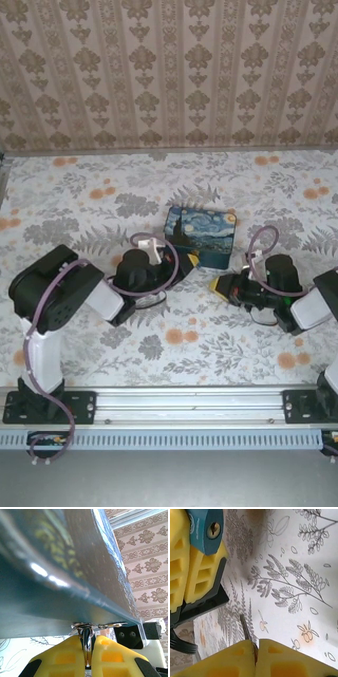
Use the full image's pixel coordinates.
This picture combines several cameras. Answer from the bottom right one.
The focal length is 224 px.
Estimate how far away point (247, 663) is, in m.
0.071
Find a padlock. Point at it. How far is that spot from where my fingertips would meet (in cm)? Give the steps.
Where the fingertips would meet: at (255, 650), depth ≈ 9.3 cm
Padlock: at (205, 529), depth ≈ 10.1 cm
Ahead = object depth - fingertip depth = 10.1 - 9.3 = 0.8 cm
Right of the fingertips ≈ -2.3 cm
Down from the fingertips ≈ -5.2 cm
Distance = √(ahead² + right² + down²) = √(0.8² + (-2.3)² + (-5.2)²) = 5.7 cm
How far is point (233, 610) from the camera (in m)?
0.259
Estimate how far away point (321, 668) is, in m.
0.067
